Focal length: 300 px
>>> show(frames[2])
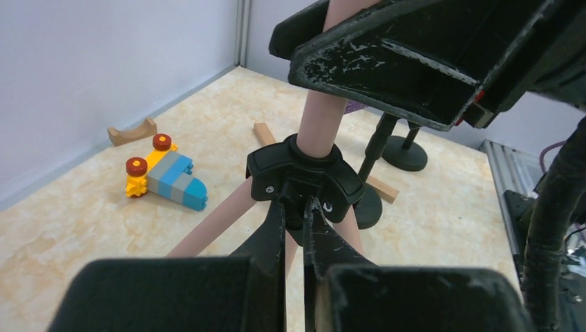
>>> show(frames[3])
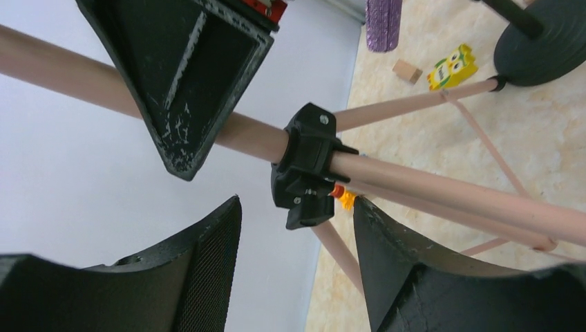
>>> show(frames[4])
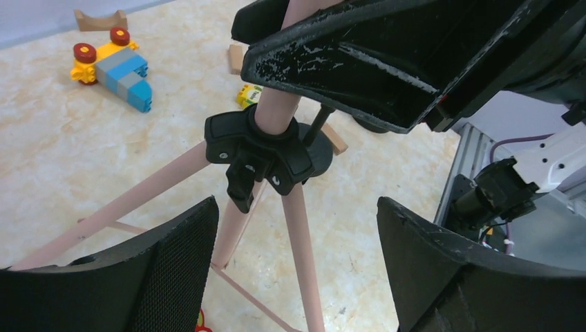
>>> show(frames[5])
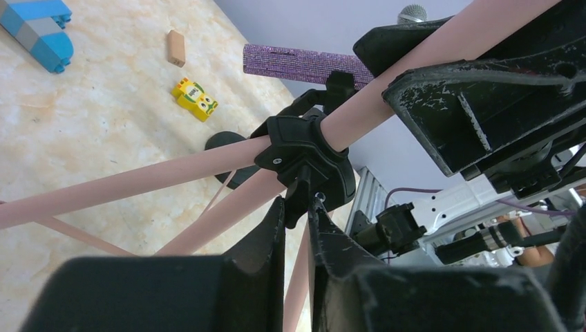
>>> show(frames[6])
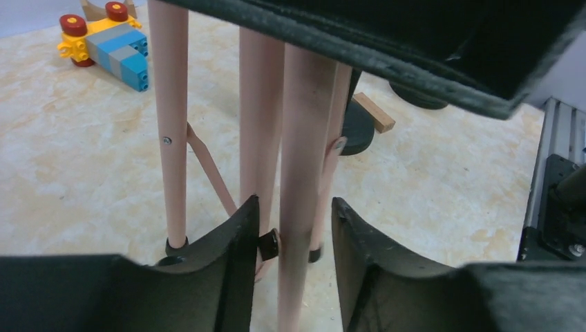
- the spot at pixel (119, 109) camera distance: 36.8 cm
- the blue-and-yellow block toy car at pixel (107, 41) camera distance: 38.5 cm
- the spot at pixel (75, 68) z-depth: 40.4 cm
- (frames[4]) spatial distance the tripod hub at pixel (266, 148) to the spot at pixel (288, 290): 29.0 cm
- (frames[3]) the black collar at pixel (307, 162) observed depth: 14.0 cm
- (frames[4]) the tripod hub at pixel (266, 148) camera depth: 15.2 cm
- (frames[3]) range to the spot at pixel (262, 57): 10.8 cm
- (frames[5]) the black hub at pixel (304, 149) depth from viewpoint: 14.5 cm
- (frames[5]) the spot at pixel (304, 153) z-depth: 14.7 cm
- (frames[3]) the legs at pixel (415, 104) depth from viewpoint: 23.7 cm
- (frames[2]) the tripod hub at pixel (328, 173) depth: 14.9 cm
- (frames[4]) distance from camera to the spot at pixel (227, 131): 15.2 cm
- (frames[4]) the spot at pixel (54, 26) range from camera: 50.7 cm
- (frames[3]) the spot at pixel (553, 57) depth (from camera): 31.2 cm
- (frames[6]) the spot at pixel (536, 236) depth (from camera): 35.3 cm
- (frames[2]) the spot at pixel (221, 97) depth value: 71.2 cm
